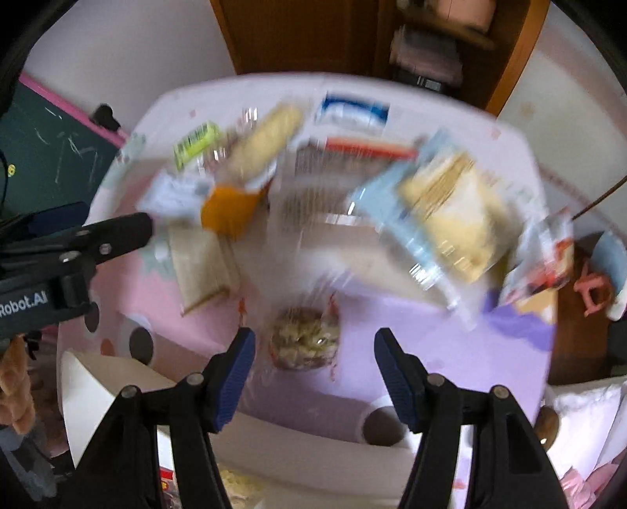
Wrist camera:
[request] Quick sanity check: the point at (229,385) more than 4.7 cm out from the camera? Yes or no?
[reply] Yes
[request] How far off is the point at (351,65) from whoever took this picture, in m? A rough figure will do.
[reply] The camera is 0.95 m from the point at (351,65).
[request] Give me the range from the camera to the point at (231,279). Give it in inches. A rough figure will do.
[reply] Roughly 7 in.
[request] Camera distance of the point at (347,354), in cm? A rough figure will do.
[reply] Around 18 cm.
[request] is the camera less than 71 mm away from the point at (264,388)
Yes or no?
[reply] No
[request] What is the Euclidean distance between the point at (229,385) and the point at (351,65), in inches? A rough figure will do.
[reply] The distance is about 58 in.
